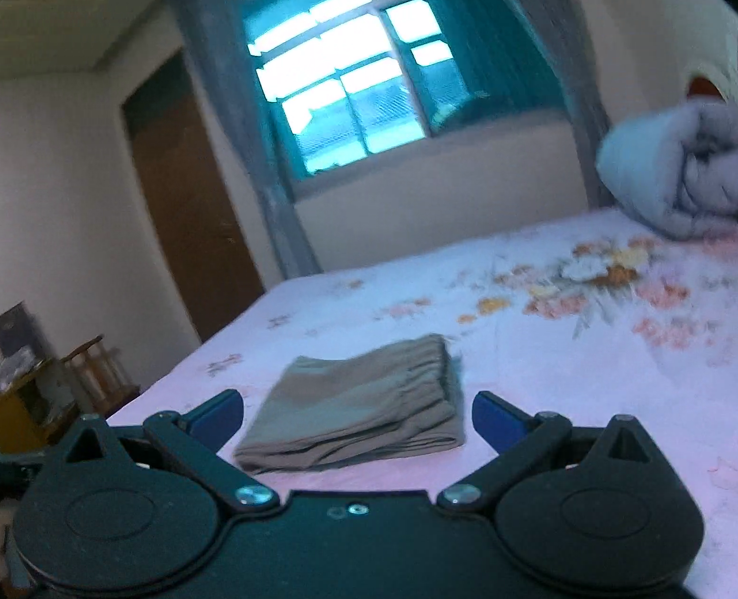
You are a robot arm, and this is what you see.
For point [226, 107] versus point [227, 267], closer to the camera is point [226, 107].
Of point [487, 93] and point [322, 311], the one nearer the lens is point [322, 311].
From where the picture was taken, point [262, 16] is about one hundred sixty-one centimetres away.
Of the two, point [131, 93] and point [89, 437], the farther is point [131, 93].
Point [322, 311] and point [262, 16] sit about one hundred ninety-seven centimetres from each other.
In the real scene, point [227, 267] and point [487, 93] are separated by one hundred ninety-one centimetres, point to point.
